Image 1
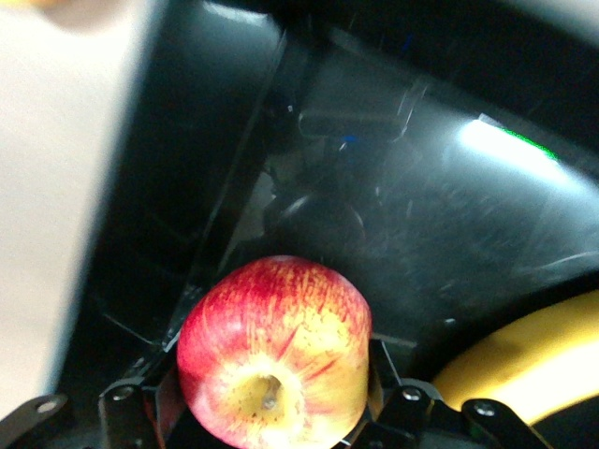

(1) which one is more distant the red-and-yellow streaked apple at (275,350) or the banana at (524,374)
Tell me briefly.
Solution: Looks like the banana.
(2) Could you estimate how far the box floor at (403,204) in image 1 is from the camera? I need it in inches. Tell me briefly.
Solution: Maybe 7.6 in.
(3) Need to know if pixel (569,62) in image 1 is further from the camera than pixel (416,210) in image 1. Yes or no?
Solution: no
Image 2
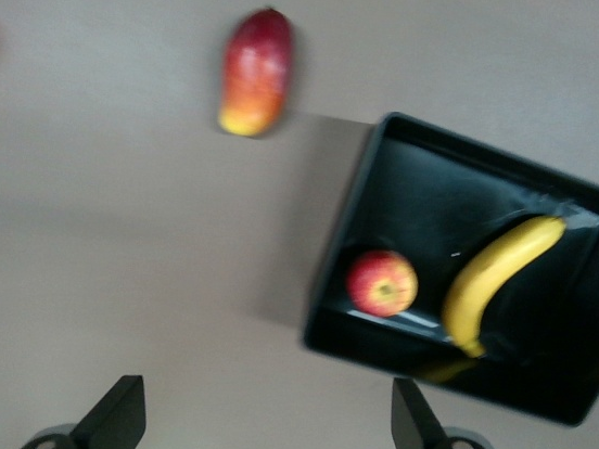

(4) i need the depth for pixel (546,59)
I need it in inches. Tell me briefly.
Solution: 17.8 in from the camera.
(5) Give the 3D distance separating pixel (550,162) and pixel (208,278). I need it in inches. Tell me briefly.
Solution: Close to 16.4 in.
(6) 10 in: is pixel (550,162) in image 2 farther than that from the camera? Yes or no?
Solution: yes
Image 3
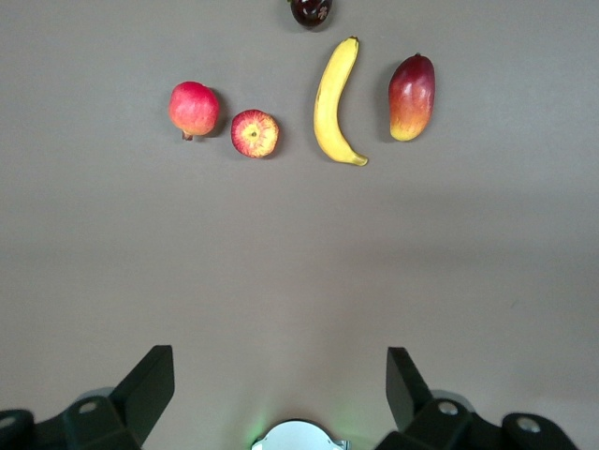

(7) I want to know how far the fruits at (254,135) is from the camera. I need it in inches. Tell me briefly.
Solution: Roughly 21.5 in.
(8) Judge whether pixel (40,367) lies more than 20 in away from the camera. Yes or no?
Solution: yes
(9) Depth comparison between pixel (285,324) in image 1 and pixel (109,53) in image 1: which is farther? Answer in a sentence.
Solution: Pixel (109,53) in image 1 is farther.
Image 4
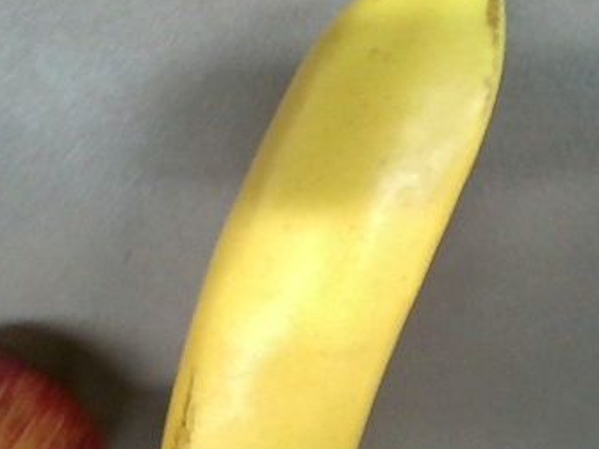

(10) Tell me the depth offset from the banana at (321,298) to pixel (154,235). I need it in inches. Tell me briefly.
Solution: Around 2.8 in deeper.
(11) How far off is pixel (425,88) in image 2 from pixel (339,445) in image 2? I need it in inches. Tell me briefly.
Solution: About 18.4 in, straight-line.
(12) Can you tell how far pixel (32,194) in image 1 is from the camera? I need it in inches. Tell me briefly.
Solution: About 9.0 in.
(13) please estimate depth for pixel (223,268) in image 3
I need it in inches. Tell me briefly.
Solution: 26.0 in.
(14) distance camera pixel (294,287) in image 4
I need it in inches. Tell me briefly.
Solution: Maybe 4.3 in.
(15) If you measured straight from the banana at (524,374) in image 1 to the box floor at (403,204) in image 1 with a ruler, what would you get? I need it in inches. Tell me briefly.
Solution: ~3.9 in
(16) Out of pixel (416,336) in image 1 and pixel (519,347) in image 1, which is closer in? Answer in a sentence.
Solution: Pixel (519,347) in image 1 is the nearer one.
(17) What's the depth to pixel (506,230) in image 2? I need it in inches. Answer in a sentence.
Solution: I'd estimate 19.5 in.
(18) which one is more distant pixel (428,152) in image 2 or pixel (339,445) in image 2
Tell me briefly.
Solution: Pixel (339,445) in image 2, I'd say.
